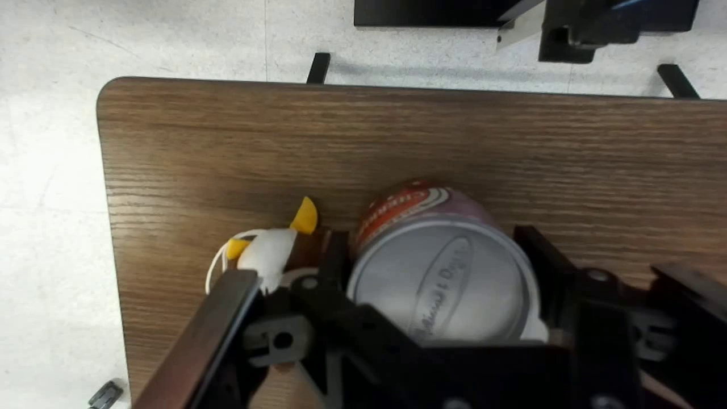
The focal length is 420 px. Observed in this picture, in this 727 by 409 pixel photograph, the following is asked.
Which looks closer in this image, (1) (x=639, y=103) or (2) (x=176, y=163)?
(1) (x=639, y=103)

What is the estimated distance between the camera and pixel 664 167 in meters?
0.185

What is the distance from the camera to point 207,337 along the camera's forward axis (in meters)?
0.095

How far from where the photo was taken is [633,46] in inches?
31.92

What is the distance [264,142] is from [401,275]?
9.9 cm

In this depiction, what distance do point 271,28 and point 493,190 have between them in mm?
810

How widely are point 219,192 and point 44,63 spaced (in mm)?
1016

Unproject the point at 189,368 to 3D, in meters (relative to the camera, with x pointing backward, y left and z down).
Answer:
(-0.085, 0.036, 0.033)

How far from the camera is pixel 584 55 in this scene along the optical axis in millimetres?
183

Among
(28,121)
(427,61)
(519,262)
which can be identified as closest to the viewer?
(519,262)

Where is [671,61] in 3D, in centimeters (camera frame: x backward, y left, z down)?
(-81.1, -59.8, -27.9)

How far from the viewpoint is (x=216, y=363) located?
87mm

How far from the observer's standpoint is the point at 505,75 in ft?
2.792

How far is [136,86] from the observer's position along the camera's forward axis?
7.77 inches

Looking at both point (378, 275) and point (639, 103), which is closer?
point (378, 275)

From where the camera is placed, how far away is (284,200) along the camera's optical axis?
0.681 feet

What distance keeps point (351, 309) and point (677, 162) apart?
0.560 ft
